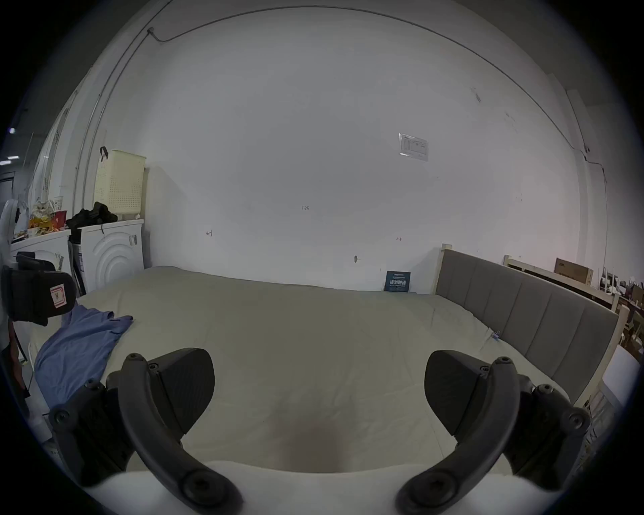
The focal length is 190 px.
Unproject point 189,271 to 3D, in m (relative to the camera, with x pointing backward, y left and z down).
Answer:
(-1.101, 0.908, 0.091)

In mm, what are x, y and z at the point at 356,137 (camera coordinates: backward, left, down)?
(-1030, -212, -753)

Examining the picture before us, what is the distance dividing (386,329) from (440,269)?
708 millimetres

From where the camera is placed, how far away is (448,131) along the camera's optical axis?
0.997m

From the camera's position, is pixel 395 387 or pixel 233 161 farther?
pixel 233 161

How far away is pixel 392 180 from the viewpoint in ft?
3.554

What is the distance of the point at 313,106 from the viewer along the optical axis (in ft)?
3.228

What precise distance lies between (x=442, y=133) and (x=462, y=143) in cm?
19.3

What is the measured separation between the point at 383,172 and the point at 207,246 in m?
1.246

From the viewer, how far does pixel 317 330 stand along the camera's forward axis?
2.154 feet

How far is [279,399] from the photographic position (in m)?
0.346

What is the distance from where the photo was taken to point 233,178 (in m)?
1.070

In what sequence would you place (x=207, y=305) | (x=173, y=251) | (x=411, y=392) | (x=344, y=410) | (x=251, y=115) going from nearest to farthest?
(x=344, y=410), (x=411, y=392), (x=207, y=305), (x=251, y=115), (x=173, y=251)

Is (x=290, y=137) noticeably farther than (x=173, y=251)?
No

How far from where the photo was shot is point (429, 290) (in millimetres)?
1215

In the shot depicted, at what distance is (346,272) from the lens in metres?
1.186

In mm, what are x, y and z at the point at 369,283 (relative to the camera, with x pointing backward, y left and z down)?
(-1201, -305, 162)

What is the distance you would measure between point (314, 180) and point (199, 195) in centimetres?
78.7

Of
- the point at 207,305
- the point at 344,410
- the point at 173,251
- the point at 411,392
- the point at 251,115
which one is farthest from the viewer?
the point at 173,251

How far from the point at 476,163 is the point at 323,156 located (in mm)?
1189

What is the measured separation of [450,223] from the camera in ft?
3.714

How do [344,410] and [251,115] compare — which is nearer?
[344,410]

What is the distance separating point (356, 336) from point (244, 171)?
3.660 ft
